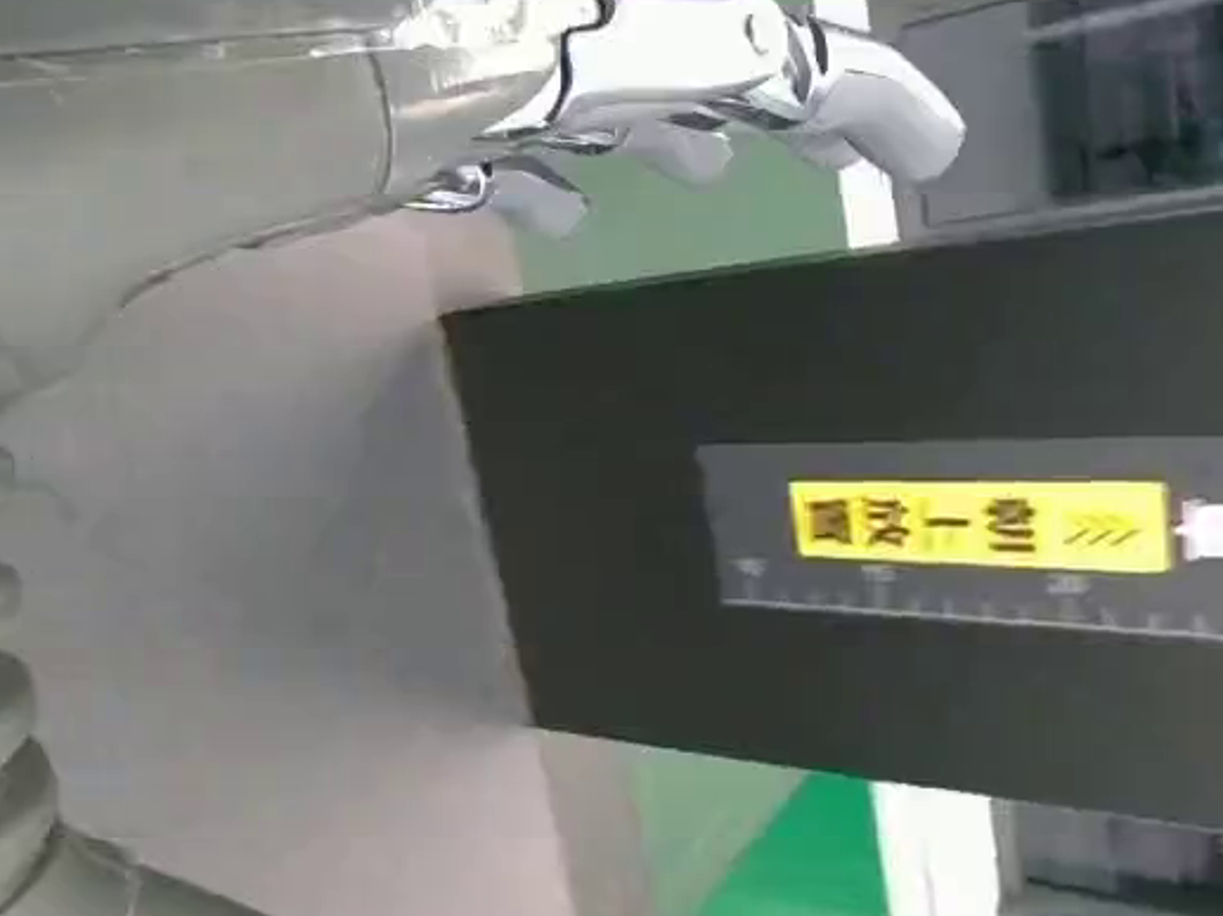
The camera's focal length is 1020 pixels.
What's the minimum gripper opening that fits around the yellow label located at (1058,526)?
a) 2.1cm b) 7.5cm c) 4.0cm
a
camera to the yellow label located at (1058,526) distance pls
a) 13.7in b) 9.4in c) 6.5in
b
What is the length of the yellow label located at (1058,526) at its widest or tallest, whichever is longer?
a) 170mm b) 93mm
b
